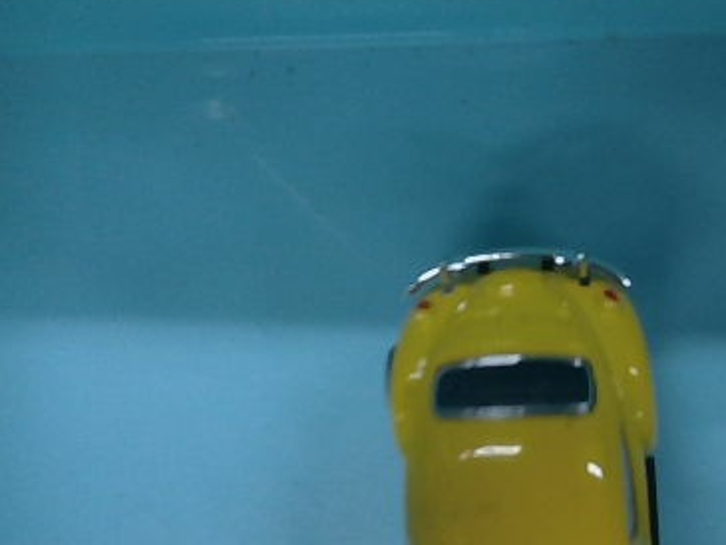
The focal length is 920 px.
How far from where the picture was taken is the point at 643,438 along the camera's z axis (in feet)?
0.517

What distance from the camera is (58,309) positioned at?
0.221m

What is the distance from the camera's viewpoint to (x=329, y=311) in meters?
0.202

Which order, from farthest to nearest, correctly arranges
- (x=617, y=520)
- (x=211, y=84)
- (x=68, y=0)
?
(x=211, y=84), (x=68, y=0), (x=617, y=520)

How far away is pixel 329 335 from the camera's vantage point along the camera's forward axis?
20.3cm

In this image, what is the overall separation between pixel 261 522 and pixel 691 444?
0.322 ft

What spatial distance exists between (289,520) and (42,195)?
3.65 inches

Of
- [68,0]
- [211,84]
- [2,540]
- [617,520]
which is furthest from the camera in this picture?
[2,540]

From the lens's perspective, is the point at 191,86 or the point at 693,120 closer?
the point at 693,120

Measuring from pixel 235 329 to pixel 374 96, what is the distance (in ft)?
0.197

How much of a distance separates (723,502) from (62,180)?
16.1 centimetres

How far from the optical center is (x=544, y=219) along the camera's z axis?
186mm

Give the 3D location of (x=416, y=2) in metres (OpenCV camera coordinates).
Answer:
(0.009, -0.047, 0.161)

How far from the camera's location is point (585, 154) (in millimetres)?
182

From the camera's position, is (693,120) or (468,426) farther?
(693,120)

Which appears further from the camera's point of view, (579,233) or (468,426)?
(579,233)

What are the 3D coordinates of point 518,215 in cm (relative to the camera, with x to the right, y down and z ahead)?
(3.2, -1.2, 18.8)

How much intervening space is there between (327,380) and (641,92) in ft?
0.295

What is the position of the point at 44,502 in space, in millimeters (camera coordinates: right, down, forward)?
(-77, 56, 228)

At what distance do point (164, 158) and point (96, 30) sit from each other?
3.0cm

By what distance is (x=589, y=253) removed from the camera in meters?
0.184

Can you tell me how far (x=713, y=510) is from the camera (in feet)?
0.601

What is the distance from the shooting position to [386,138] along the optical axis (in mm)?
193
